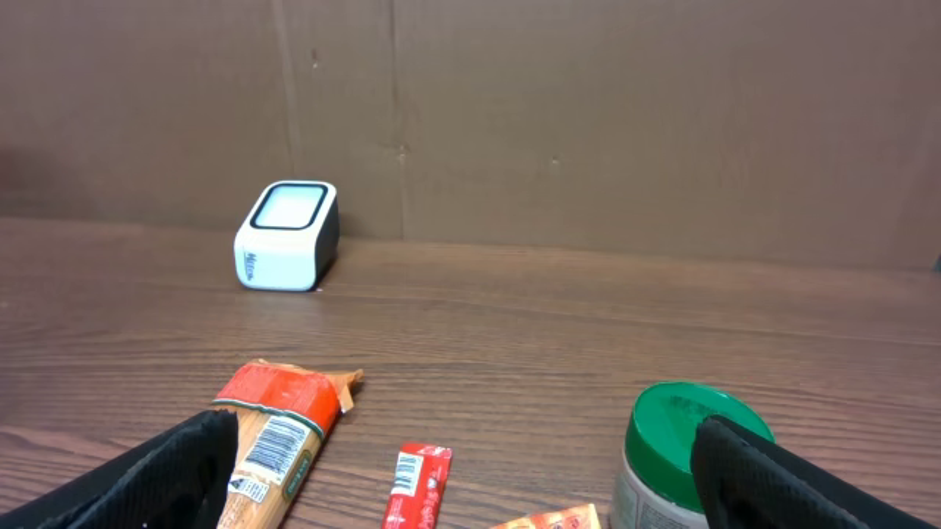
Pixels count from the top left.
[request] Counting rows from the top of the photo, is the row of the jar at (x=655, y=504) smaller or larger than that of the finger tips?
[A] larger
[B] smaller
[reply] [A]
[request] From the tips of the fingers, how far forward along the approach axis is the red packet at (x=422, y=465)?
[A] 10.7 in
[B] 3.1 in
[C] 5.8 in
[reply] [C]
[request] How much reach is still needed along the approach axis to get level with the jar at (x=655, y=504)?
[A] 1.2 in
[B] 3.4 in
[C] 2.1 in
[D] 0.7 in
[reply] [B]
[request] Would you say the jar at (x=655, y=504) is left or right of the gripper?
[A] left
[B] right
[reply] [B]
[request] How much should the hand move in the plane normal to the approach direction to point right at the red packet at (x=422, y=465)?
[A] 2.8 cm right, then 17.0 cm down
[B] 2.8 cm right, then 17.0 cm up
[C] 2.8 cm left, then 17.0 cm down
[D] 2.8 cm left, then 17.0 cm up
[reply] [C]
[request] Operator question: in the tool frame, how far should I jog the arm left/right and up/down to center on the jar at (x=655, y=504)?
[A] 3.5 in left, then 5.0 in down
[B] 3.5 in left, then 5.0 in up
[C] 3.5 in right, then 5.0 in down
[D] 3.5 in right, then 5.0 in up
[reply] [C]
